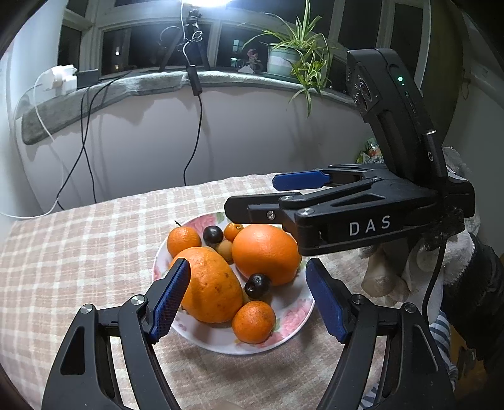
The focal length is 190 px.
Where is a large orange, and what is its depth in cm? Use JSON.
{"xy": [265, 249], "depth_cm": 18.4}
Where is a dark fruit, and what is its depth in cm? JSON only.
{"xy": [258, 285], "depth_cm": 16.1}
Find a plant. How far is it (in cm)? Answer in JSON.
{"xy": [308, 54], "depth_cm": 34.0}
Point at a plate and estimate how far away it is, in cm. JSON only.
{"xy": [293, 302], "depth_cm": 18.6}
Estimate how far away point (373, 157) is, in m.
0.67
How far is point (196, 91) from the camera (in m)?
0.33
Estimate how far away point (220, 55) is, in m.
0.75
